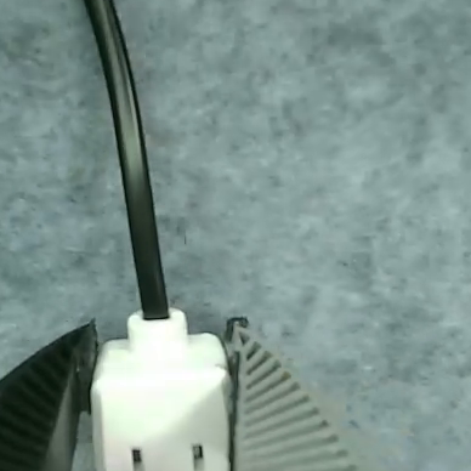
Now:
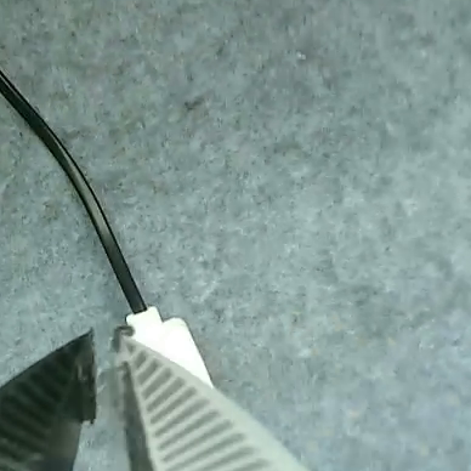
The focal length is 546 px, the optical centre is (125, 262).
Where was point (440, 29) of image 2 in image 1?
out of view
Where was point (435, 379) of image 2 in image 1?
[463, 448]
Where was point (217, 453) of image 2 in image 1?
on the gripper
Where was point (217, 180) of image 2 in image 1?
[213, 77]
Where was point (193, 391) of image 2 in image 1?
on the gripper
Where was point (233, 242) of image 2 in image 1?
[219, 194]
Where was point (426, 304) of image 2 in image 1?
out of view
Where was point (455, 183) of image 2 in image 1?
out of view
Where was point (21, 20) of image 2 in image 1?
out of view
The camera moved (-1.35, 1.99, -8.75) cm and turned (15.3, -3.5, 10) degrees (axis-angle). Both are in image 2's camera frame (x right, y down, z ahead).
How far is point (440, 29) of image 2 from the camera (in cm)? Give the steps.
Match in image 1: out of view, so can't triangulate
Depth by eye ~ 19.0 cm
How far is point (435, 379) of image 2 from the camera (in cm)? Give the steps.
Match in image 1: (463, 448)
Lens distortion: small
Without the rotation = (463, 448) rotated by (-15.3, 3.5, -10) degrees = (606, 564)
Shift in y = 564 - 379 = 185 px
Pixels from centre = 564 - 262 = 302 px
Depth = (focal length * move down - pixels from centre * move ahead) / shift = (546 * 1.99 - 302 * (-8.75)) / 185 = (1086.54 - (-2642.5)) / 185 = 3729.04 / 185 = 20.2 cm
